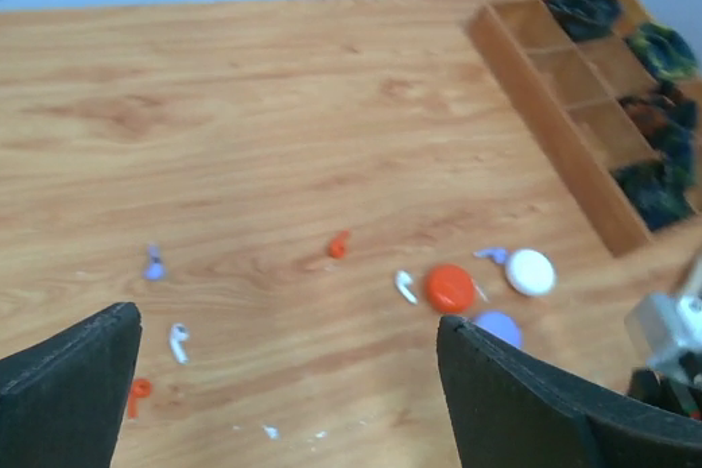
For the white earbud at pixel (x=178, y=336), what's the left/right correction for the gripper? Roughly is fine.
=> left 4in
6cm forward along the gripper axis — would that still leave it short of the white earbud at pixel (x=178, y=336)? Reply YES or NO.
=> YES
